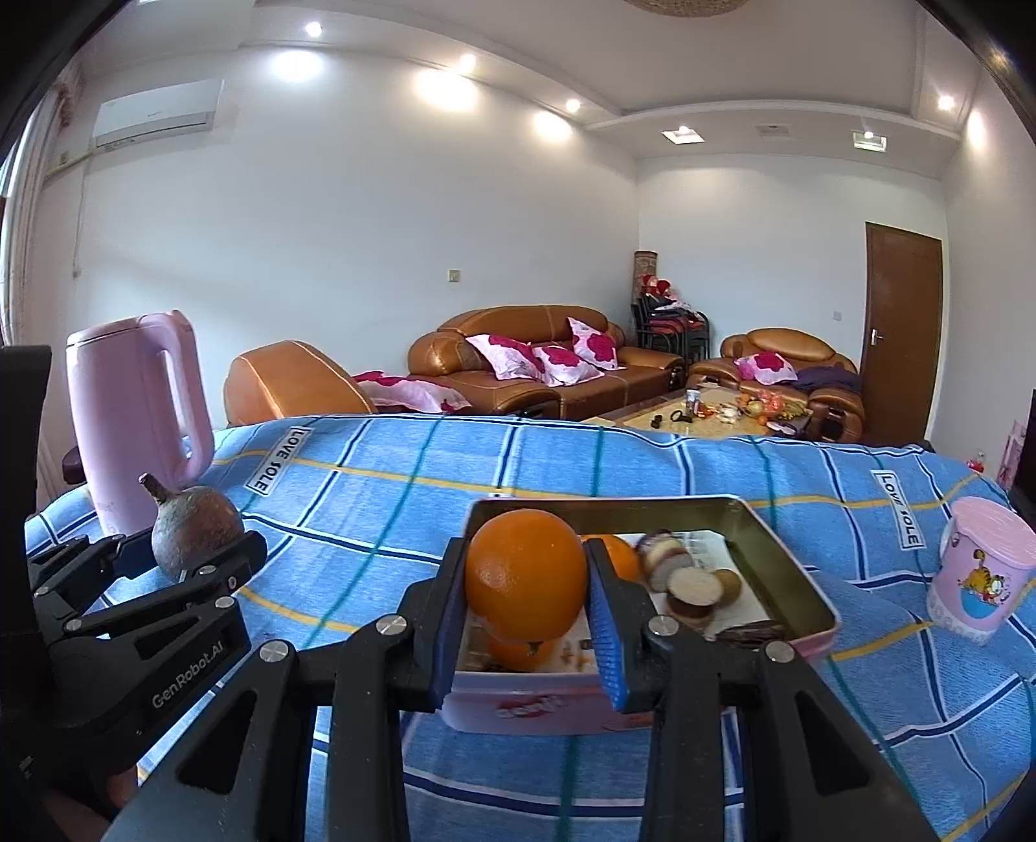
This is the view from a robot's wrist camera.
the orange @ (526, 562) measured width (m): 0.03
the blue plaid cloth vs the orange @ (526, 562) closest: orange
